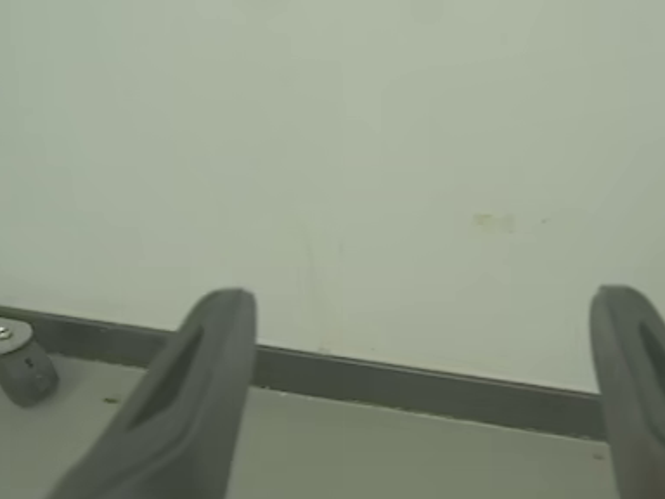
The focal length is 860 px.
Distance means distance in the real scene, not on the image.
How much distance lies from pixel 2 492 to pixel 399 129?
0.44m

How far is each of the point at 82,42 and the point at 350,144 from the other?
0.22 metres

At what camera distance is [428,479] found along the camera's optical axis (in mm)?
672

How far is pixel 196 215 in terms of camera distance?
2.353 feet

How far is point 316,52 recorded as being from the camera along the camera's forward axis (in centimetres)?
60.1

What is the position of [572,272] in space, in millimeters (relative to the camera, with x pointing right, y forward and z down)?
(183, 614, 17)

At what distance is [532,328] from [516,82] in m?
0.20

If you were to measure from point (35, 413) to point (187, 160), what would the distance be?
0.948 ft

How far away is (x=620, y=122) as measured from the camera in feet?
1.78

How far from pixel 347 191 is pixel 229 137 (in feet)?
0.33

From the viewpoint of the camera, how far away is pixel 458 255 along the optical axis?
0.64m

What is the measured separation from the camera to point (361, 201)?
651mm

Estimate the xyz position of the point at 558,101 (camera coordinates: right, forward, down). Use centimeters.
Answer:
(15.3, 55.1, -10.1)

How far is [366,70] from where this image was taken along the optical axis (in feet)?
1.95

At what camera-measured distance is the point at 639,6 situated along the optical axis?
1.642 ft

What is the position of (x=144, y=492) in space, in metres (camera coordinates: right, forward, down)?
(-0.018, 0.082, 0.023)

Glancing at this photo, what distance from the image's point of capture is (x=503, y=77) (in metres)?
0.56

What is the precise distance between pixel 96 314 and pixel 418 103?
40.0 cm
